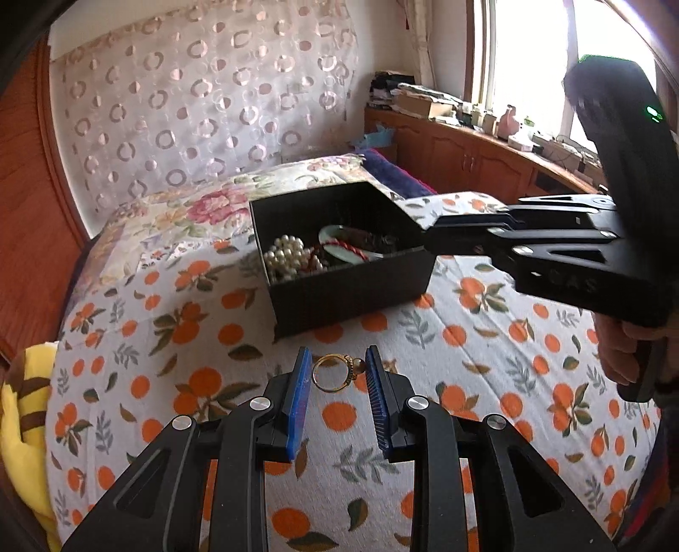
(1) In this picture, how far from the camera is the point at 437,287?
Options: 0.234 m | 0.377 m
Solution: 0.234 m
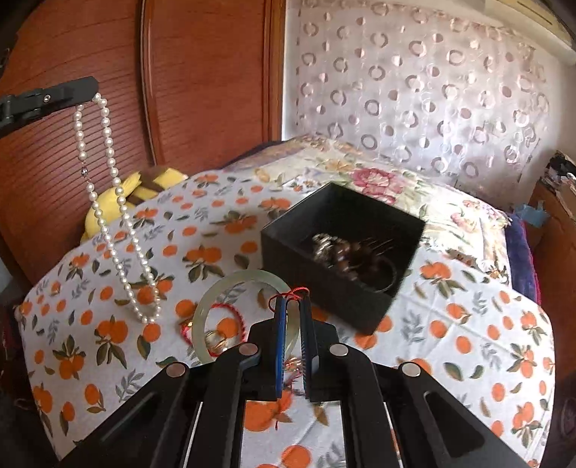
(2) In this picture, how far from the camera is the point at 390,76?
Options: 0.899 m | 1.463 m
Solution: 1.463 m
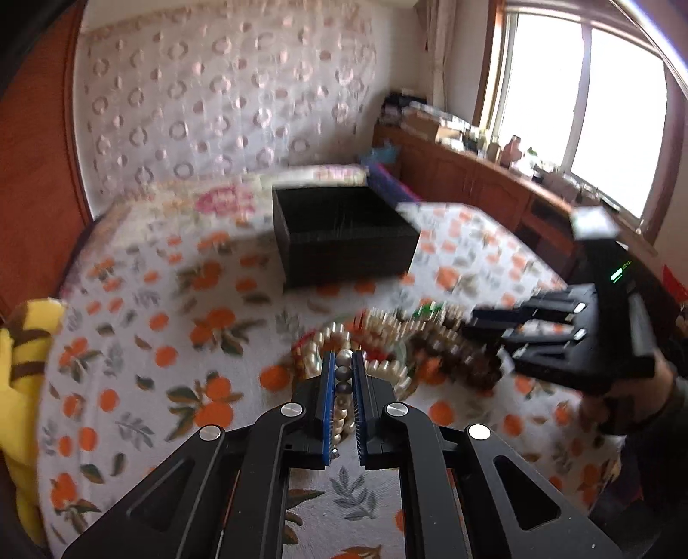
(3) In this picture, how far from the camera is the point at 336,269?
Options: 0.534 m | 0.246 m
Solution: 0.246 m
